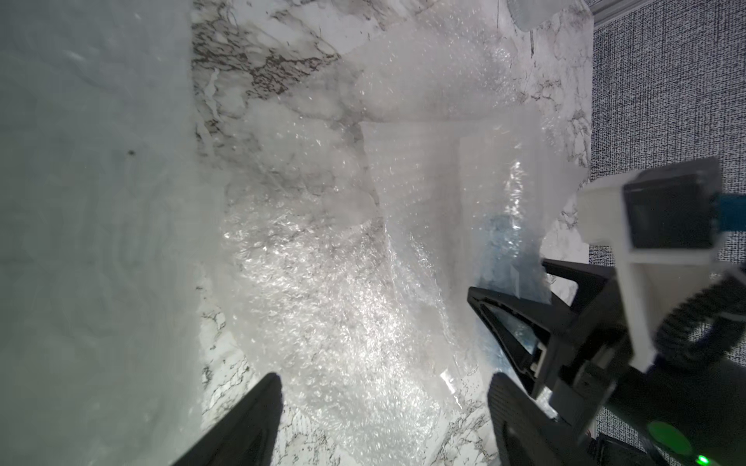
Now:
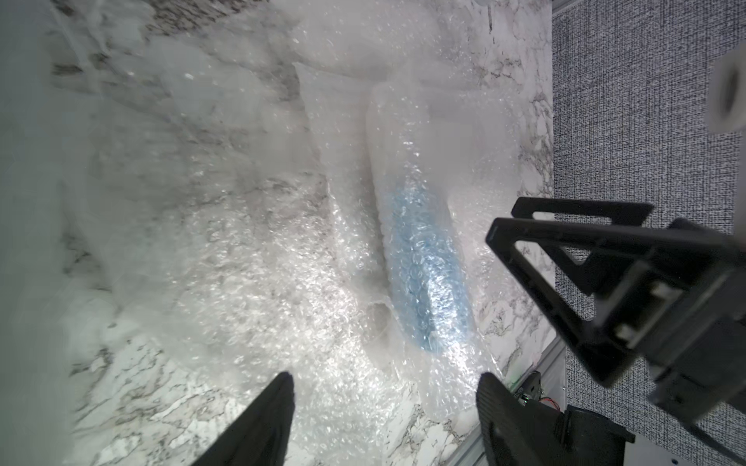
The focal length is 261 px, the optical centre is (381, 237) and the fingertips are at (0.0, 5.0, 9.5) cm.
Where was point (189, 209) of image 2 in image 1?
[273, 248]
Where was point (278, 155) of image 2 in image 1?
[342, 195]
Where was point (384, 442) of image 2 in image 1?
[422, 458]
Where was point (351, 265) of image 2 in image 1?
[402, 293]
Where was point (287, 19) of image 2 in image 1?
[354, 72]
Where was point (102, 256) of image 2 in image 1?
[209, 289]
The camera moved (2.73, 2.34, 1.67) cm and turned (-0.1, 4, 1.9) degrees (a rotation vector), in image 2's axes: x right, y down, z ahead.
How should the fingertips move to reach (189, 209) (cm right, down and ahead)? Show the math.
Match in image 1: (273, 248)
Lens distortion: small
With the camera's turn undone = (273, 248) rotated by (0.1, -4, -1.9) degrees = (251, 252)
Shift in x = 251 - 189 = 62 px
Pixels from centre = 251 - 381 = -130 px
Depth = (focal length × move right - pixels from centre × move ahead) / shift = (261 × 2.73 - (-130) × 1.67) / 62 = (712.53 - (-217.1)) / 62 = 929.63 / 62 = 15.0 cm
Right of the camera = (x - centre x) × depth / focal length = (189 - 381) × 15.0 / 261 = -11.0 cm
Down from the camera = (y - centre y) × depth / focal length = (209 - 237) × 15.0 / 261 = -1.6 cm
Offset = (right, down, depth) - fingertips = (-11.0, -1.6, 15.0) - (0.0, 5.0, 9.5) = (-11.0, -6.6, 5.5) cm
Would the fingertips close on that exact spot? no
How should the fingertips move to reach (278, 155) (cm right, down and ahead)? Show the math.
Match in image 1: (342, 195)
Lens distortion: small
With the camera's turn undone = (342, 195) rotated by (0.1, -4, -1.9) degrees = (322, 196)
Shift in x = 322 - 278 = 44 px
Pixels from centre = 322 - 381 = -59 px
Depth = (focal length × move right - pixels from centre × move ahead) / shift = (261 × 2.73 - (-59) × 1.67) / 44 = (712.53 - (-98.53)) / 44 = 811.06 / 44 = 18.4 cm
Right of the camera ≈ -7.3 cm
Down from the camera ≈ -5.4 cm
Offset = (right, down, depth) - fingertips = (-7.3, -5.4, 18.4) - (0.0, 5.0, 9.5) = (-7.3, -10.4, 8.9) cm
Would the fingertips close on that exact spot? no
